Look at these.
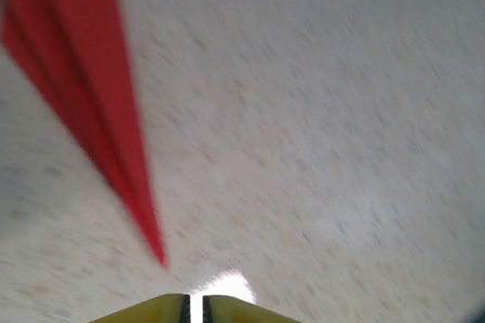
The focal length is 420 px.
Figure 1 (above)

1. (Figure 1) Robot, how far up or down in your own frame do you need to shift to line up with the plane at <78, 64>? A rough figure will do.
Up by 26 mm.
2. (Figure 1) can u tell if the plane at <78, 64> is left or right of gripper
Left.
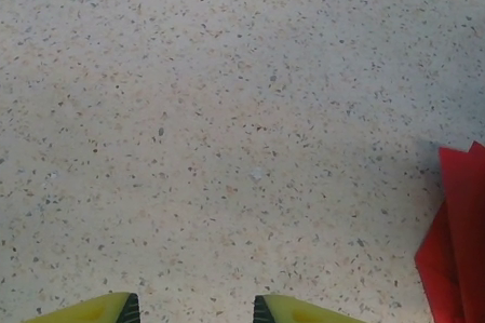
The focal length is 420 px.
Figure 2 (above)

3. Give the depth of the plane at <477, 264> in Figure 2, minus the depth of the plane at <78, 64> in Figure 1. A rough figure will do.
56 mm.
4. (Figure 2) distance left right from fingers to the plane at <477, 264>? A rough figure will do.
Right by 165 mm.
